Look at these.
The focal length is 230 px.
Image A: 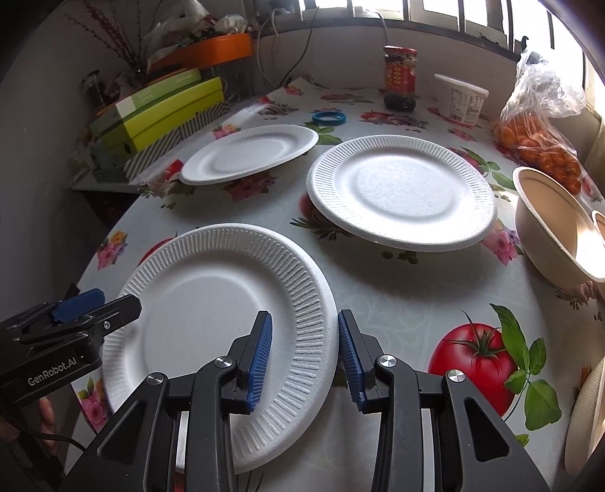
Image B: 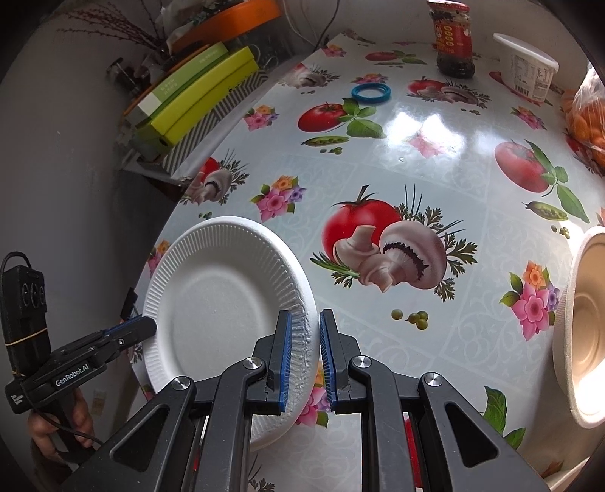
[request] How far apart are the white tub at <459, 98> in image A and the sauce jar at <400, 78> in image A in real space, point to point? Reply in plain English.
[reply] The distance is about 4.7 inches.
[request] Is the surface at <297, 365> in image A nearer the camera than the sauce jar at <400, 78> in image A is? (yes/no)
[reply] Yes
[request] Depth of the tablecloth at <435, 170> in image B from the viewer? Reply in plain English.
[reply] Looks like 6.8 inches.
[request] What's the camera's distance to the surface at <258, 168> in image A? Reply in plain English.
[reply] The depth is 7.9 inches.
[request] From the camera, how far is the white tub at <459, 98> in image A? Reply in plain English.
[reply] Looks like 11.0 inches.
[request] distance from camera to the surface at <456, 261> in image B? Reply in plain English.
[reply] About 5.5 inches from the camera.
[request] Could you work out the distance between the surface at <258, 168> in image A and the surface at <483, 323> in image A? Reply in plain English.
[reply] Approximately 8.6 inches.
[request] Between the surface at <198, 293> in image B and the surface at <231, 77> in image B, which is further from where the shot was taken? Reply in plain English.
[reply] It's the surface at <231, 77> in image B.
